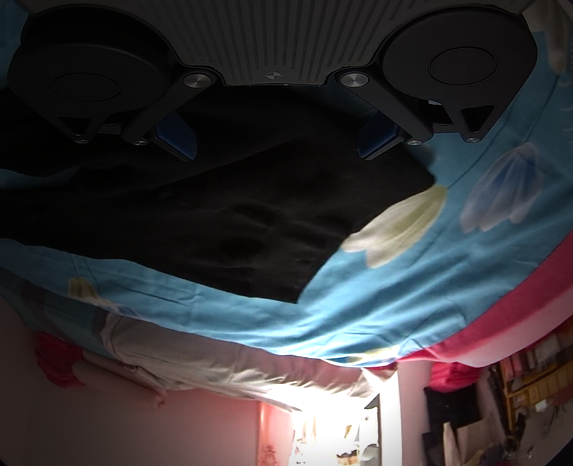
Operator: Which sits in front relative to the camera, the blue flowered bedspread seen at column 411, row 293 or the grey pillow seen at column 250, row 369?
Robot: the blue flowered bedspread
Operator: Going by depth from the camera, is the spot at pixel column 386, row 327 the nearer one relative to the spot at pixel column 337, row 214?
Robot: no
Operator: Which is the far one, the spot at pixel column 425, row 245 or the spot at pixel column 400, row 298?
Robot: the spot at pixel column 400, row 298
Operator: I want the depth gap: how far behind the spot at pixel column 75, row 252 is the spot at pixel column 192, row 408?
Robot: 32.9 inches
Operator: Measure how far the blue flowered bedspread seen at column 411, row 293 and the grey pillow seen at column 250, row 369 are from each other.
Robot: 26.9 inches
